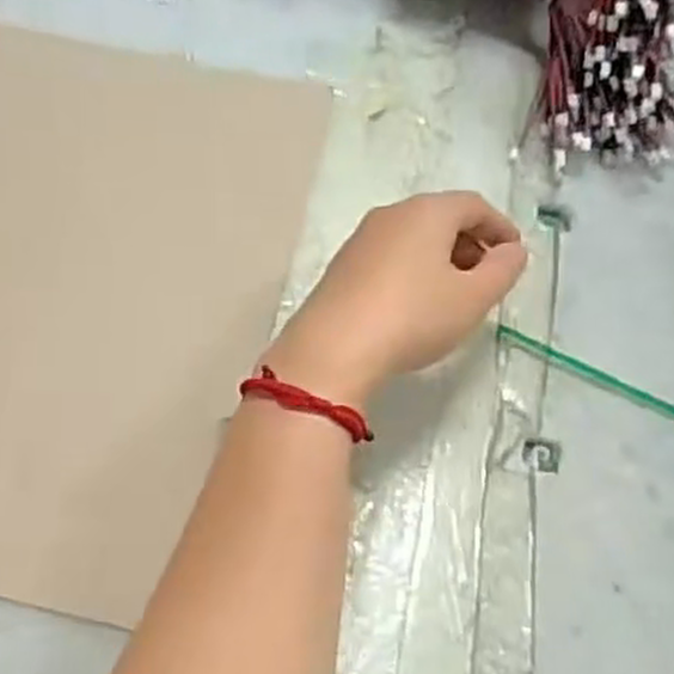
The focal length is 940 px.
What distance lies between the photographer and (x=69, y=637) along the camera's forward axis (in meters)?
0.379

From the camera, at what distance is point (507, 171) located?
532mm

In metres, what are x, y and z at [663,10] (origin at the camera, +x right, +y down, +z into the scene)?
(0.169, -0.170, 0.510)

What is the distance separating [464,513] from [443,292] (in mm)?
102

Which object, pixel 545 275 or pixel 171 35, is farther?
pixel 171 35

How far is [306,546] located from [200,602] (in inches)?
1.71

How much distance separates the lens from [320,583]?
0.346 metres

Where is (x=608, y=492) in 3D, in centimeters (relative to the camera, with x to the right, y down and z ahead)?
(12.5, 7.2, 44.6)

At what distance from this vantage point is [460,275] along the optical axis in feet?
1.337

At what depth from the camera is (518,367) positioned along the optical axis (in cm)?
46.9

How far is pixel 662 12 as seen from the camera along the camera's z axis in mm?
510

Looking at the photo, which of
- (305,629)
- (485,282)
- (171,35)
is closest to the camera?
(305,629)

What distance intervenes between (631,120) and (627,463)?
19.8cm

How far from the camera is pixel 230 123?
1.717 feet

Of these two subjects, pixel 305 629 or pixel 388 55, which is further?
pixel 388 55

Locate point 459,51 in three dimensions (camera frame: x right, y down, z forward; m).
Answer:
(0.072, -0.170, 0.574)

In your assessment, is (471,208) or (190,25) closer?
(471,208)

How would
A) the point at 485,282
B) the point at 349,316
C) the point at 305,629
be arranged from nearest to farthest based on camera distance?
the point at 305,629 < the point at 349,316 < the point at 485,282

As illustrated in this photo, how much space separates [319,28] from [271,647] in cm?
37.7

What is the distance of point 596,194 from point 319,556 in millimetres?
290

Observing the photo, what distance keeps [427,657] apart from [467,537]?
5.7cm

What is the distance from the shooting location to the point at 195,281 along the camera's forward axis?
0.474 m

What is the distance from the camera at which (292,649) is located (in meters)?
0.331
